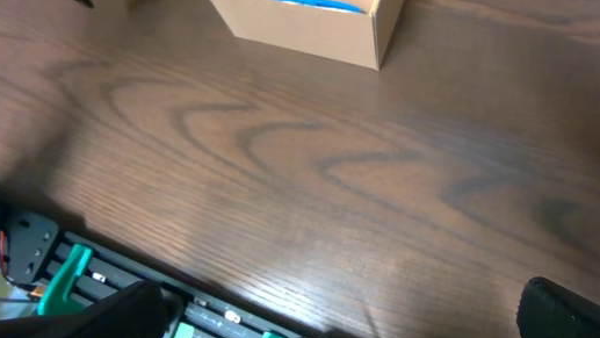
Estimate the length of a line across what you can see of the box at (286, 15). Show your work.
Physical size: about 19.7 cm
Edges: (222, 15), (397, 15)
Size in the image = 397 - 222 = 175 px
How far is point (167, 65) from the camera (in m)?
0.478
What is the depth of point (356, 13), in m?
0.344
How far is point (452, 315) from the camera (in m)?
0.353
